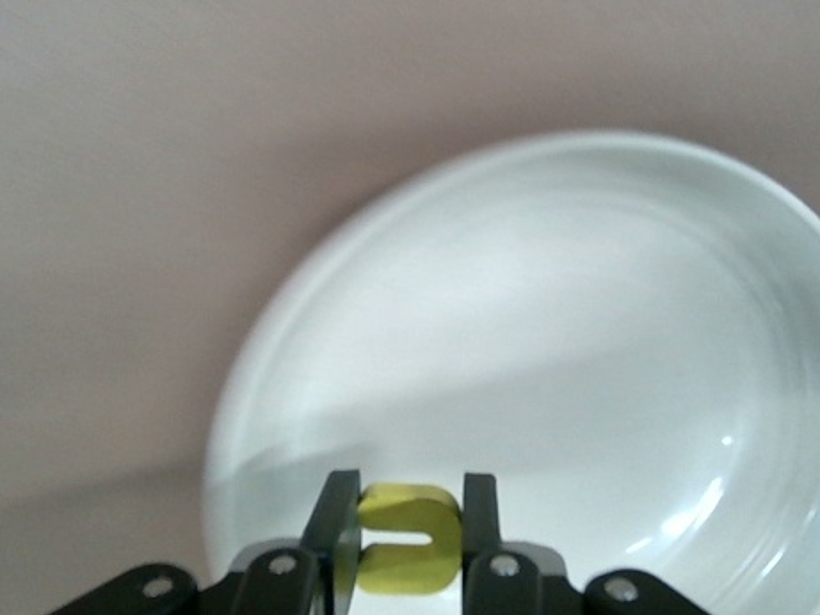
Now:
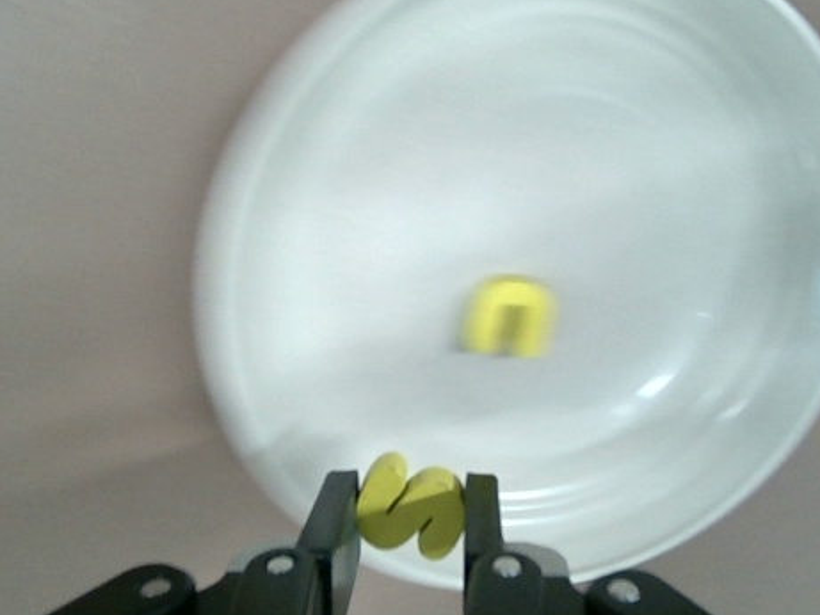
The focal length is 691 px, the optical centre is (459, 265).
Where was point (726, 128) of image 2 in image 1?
[750, 316]
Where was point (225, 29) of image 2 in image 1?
[270, 209]
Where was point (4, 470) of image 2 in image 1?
out of view
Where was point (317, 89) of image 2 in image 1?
[355, 277]
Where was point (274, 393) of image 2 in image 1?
hidden
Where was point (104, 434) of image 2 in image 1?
hidden
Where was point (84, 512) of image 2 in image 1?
out of view
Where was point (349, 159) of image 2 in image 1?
[380, 337]
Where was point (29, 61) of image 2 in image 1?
[83, 233]
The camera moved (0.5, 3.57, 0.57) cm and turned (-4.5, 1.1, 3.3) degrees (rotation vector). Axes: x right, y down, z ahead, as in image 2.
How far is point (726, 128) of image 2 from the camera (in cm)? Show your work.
Same point in image 1: (750, 316)
Lens distortion: small
With the camera's turn undone = (750, 316) rotated by (4.5, -1.1, -3.3) degrees = (735, 245)
Parallax in y = 245 - 128 = 117 px
Pixels from centre = 245 - 265 = -20 px
Depth = (focal length * move down - pixels from centre * move ahead) / parallax = (691 * 3.57 - (-20) * 0.57) / 117 = (2466.87 - (-11.4)) / 117 = 2478.27 / 117 = 21.2 cm
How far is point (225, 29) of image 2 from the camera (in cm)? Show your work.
Same point in image 1: (270, 209)
Lens distortion: small
With the camera's turn undone = (270, 209) rotated by (4.5, -1.1, -3.3) degrees = (249, 165)
Parallax in y = 165 - 29 = 136 px
Pixels from centre = 165 - 265 = -100 px
Depth = (focal length * move down - pixels from centre * move ahead) / parallax = (691 * 3.57 - (-100) * 0.57) / 136 = (2466.87 - (-57)) / 136 = 2523.87 / 136 = 18.6 cm
